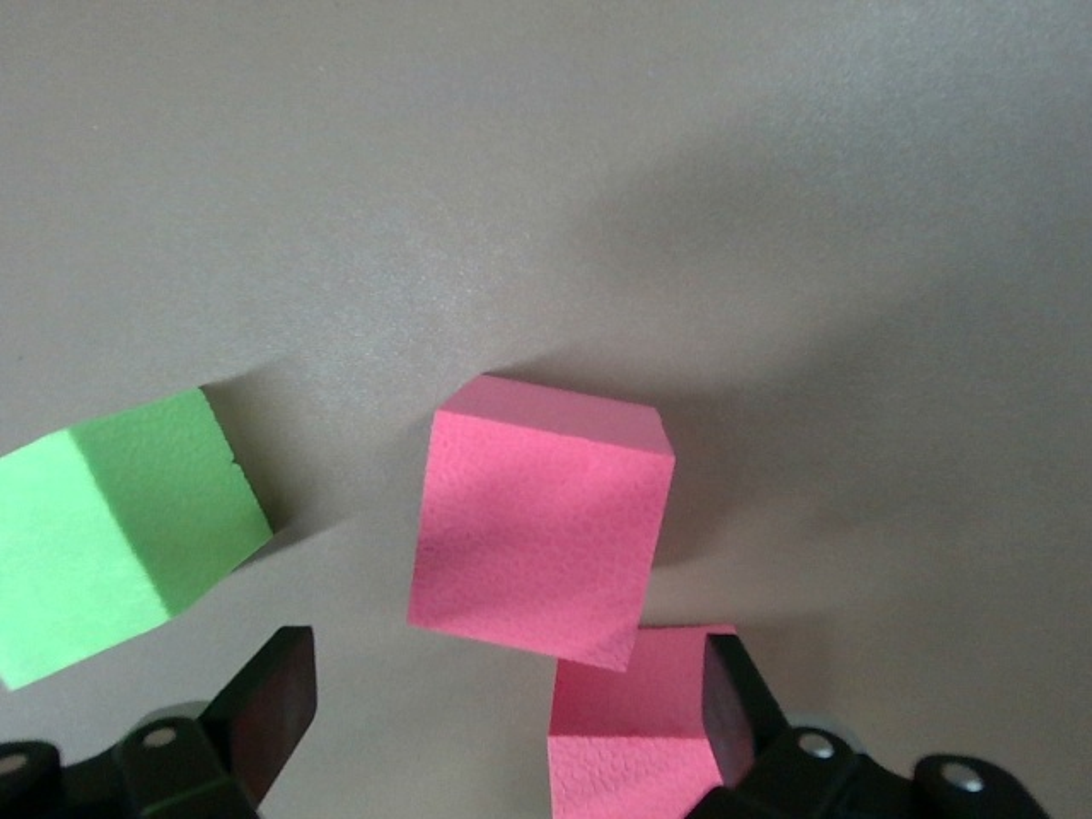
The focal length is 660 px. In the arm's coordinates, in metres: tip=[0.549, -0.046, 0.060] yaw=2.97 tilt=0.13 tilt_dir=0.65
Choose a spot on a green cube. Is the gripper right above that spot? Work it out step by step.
Green cube: pixel (130, 511)
Going straight down, the gripper lands at: (514, 649)
Offset right in the image: about -0.105 m
Offset up in the image: about 0.035 m
Image right, in the arm's axes = (cos(yaw), sin(yaw)) = (cos(2.97), sin(2.97)) = (-0.985, 0.171)
Image up, in the arm's axes = (-sin(yaw), cos(yaw)) = (-0.171, -0.985)
Move = offset right * image right + offset up * image up = -0.105 * (-0.985, 0.171) + 0.035 * (-0.171, -0.985) = (0.097, -0.052) m
Target = tip + move = (0.549, -0.046) + (0.097, -0.052) = (0.646, -0.098) m
Length of the move = sqrt(0.097^2 + (-0.052)^2) = 0.110 m
Lined up (within 0.02 m)? 0.110 >= 0.02, so no
